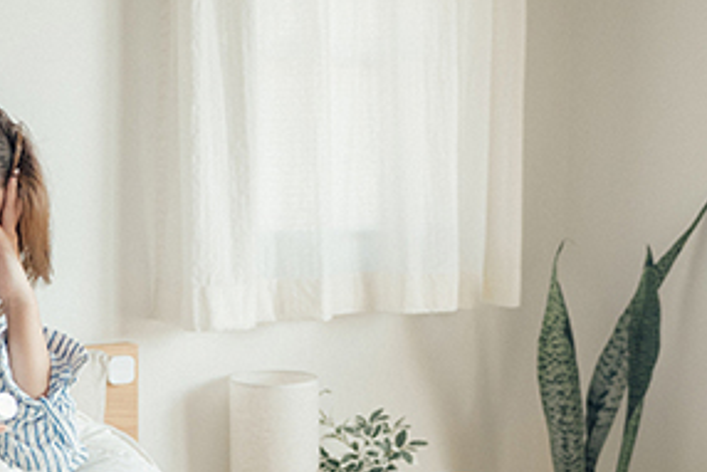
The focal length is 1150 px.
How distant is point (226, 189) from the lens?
2256 millimetres

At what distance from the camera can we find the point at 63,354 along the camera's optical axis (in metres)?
1.80

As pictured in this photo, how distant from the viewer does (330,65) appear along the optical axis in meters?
2.40

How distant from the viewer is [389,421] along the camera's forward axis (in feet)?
9.01

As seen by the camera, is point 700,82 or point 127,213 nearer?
point 127,213

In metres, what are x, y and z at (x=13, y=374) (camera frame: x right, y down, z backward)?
(-0.52, 0.21, -1.70)

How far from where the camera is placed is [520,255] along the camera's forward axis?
2811 millimetres

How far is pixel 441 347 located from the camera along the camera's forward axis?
112 inches

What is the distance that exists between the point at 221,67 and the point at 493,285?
88cm

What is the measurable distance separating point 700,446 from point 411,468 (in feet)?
2.21

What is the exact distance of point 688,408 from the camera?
282 cm

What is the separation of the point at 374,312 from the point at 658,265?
636 mm

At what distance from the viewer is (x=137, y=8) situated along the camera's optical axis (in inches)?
90.0

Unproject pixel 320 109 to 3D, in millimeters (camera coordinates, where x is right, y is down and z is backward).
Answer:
(-71, -259, -2379)

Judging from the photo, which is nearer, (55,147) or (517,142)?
(55,147)

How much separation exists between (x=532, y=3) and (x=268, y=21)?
0.89 metres

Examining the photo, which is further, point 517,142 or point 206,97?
point 517,142

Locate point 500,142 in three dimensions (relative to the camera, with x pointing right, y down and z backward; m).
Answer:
(0.34, -0.22, -2.73)

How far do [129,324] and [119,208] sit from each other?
0.24 m

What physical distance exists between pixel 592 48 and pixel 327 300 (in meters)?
1.09

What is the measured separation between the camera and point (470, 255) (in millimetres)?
2687
